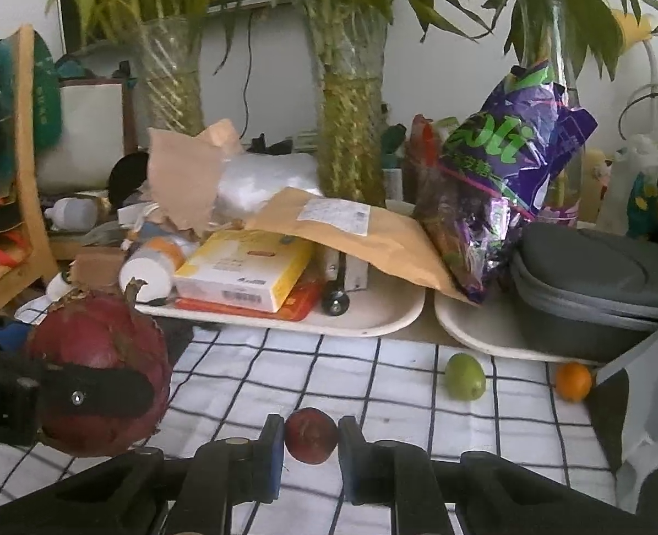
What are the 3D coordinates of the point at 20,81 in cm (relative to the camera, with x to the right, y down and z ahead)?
(-60.5, -40.7, 59.9)

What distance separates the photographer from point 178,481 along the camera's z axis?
0.075 metres

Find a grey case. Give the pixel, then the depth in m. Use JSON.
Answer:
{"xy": [608, 284], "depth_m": 0.246}

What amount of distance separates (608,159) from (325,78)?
17.72 inches

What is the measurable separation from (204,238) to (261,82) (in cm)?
65.4

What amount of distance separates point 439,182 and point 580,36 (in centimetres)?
24.6

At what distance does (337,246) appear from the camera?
1.015 feet

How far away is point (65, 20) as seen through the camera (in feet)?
2.766

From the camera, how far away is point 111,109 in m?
0.849

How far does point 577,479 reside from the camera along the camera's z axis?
196 mm

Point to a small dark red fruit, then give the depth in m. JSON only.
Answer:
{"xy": [310, 433], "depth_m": 0.124}

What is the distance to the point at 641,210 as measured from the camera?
35.2 cm

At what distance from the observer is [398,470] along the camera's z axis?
78 millimetres

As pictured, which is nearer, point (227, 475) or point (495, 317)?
point (227, 475)

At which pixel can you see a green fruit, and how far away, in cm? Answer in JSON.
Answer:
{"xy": [465, 375], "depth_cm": 26.3}

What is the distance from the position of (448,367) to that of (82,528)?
263 mm

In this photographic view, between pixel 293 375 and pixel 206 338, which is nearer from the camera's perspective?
pixel 293 375

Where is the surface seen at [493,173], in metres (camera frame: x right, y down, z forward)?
(0.135, -0.080, 0.318)

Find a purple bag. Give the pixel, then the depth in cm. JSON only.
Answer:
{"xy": [504, 174], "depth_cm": 31.6}

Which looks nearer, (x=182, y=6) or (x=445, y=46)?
(x=182, y=6)

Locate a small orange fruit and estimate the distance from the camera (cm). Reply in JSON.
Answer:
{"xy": [574, 381], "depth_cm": 25.0}

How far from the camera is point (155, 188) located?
381mm

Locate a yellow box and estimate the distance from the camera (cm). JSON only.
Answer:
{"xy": [244, 272], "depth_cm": 36.8}
